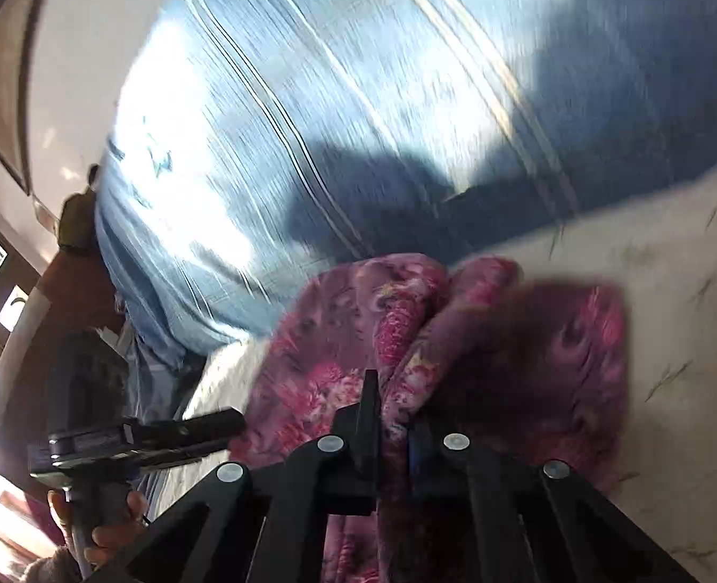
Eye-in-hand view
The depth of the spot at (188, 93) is 9.4 inches.
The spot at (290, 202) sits 9.9 inches from the camera.
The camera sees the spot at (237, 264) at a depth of 12.9 inches.
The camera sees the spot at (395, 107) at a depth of 6.6 inches.
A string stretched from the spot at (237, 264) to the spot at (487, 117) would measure 10.7 inches.
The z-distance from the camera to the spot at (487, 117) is 6.0 inches.
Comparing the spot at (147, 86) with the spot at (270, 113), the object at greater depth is the spot at (147, 86).
